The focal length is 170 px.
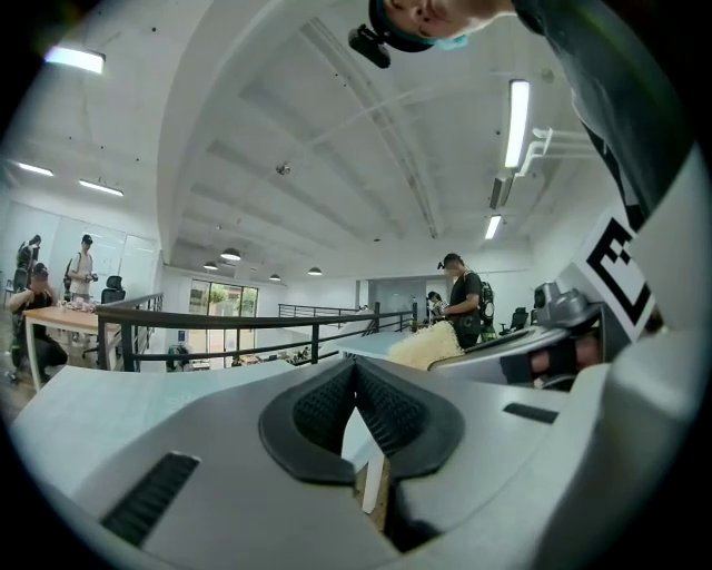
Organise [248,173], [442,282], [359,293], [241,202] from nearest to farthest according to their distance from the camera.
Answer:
[248,173]
[241,202]
[442,282]
[359,293]

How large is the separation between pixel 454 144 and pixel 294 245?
5689mm

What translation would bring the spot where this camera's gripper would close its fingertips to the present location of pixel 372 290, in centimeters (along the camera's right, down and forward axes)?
(64.4, 30.4, 639.5)

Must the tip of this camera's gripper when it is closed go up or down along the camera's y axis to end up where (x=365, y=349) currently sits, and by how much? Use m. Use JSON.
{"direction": "down", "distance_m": 0.575}

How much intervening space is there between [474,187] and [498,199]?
903mm

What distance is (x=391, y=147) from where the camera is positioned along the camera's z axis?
2.108m

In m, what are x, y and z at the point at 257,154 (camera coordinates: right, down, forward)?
(-1.782, -2.311, 2.357)

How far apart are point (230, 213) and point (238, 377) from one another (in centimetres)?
472.4

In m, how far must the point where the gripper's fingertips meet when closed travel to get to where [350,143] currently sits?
3.163

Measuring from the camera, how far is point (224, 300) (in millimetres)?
5139

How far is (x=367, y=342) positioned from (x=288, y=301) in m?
5.266

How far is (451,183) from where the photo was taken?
9.319ft

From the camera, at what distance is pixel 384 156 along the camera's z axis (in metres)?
2.503

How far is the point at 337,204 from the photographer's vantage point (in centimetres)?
403.7

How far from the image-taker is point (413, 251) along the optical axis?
5645 millimetres

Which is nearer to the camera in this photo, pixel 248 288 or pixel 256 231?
pixel 256 231

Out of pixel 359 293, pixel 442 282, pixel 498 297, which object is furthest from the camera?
pixel 359 293

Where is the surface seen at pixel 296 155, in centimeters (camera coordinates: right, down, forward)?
(-105.4, -224.8, 249.0)

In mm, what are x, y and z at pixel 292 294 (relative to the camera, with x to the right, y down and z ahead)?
(-2525, 541, 6406)

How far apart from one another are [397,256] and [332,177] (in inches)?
144.05

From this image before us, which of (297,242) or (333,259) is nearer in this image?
(297,242)

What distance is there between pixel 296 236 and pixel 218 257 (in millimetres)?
3300

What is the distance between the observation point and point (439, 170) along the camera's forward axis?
2.595 meters

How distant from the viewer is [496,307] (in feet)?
13.224

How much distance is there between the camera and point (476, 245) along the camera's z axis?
177.68 inches

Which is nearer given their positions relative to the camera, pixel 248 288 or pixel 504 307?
pixel 504 307

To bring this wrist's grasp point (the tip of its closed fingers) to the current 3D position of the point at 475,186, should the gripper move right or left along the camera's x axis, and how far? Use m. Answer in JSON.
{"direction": "right", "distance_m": 2.476}
